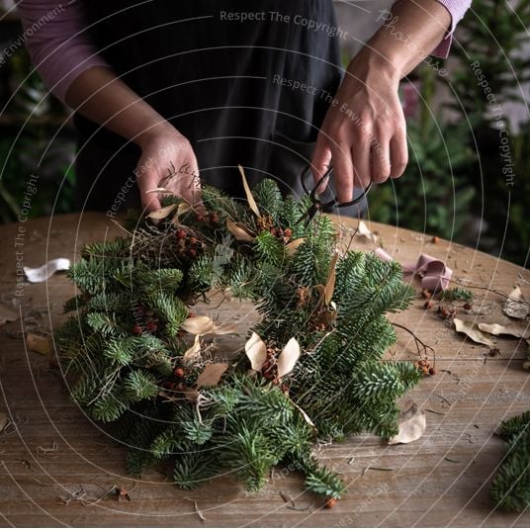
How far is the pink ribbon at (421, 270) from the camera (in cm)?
91.1
